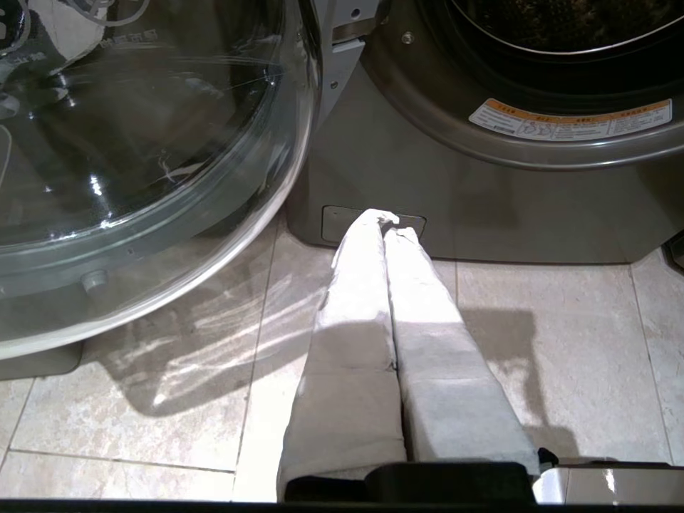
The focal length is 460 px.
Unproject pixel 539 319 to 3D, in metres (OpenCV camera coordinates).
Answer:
(0.341, 0.109, 0.806)

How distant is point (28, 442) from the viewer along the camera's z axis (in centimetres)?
66.1

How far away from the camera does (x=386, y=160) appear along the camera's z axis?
605 mm

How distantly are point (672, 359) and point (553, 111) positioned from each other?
0.517 meters

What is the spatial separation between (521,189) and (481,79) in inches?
7.18

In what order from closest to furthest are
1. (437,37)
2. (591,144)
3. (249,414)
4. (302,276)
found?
(437,37) < (591,144) < (249,414) < (302,276)

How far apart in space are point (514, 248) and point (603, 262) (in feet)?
0.638

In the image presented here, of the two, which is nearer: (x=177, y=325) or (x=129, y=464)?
(x=129, y=464)

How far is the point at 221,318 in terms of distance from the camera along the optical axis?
30.25 inches

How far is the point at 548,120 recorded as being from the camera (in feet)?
1.863

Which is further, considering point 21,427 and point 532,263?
point 532,263

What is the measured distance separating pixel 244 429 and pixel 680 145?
69.2 centimetres

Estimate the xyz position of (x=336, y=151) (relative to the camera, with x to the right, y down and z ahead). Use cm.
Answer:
(-0.8, -13.5, 59.8)

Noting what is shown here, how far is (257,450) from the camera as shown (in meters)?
0.677

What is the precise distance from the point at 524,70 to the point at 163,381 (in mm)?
663

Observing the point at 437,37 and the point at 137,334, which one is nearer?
the point at 437,37

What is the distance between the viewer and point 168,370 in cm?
72.2

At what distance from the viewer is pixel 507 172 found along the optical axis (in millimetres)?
611

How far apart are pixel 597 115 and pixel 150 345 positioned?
2.332 ft

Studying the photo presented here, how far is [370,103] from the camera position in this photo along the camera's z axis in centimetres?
51.9

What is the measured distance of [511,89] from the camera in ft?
1.760

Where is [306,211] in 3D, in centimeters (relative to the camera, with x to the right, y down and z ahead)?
(-5.8, -7.2, 73.6)

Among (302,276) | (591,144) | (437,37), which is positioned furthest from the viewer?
(302,276)
